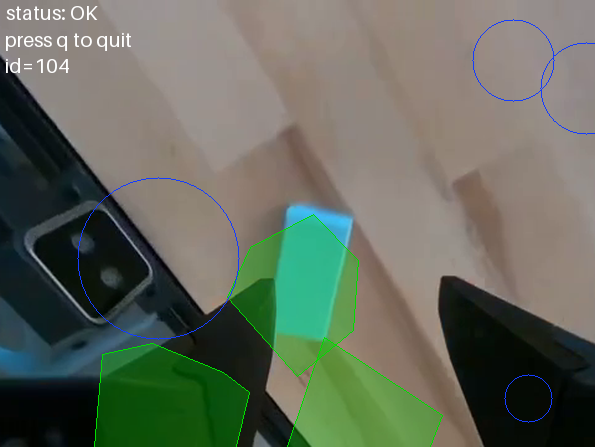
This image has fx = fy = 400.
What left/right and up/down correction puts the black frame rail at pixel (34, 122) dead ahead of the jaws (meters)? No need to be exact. 0.14 left, 0.04 up
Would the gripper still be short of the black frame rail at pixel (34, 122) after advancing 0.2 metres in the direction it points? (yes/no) No
